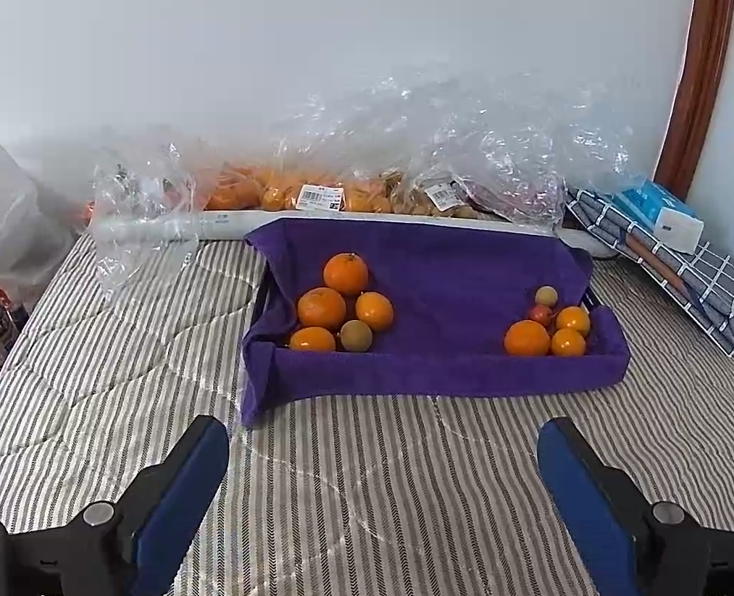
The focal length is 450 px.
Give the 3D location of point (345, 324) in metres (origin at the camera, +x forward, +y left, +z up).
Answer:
(0.369, 0.018, -0.022)

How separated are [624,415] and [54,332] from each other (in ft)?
1.77

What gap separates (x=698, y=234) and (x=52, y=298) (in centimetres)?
83.0

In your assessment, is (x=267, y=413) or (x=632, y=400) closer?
(x=267, y=413)

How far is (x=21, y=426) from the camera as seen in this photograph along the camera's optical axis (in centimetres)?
27.1

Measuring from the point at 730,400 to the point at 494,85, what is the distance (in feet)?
1.64

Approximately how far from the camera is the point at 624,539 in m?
0.06

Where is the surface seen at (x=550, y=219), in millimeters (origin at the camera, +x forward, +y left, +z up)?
(509, -225, 98)

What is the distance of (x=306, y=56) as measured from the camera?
0.53m

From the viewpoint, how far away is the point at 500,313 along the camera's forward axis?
41.3cm

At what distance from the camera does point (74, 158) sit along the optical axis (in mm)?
554

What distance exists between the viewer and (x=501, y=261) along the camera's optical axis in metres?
0.49

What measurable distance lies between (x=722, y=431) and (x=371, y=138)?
0.55 m

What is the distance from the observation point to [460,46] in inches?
21.38

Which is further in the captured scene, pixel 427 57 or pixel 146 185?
pixel 427 57

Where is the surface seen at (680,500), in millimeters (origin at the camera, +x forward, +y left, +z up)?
(260, -246, -161)

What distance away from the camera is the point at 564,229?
54.6 centimetres

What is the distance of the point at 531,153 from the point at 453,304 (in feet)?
0.80

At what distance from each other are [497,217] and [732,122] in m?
0.49

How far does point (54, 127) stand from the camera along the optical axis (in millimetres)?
519

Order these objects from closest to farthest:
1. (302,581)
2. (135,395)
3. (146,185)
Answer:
(302,581)
(135,395)
(146,185)

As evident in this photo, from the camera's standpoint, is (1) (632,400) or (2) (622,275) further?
(2) (622,275)

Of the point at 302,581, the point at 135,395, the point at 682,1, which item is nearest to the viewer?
the point at 302,581
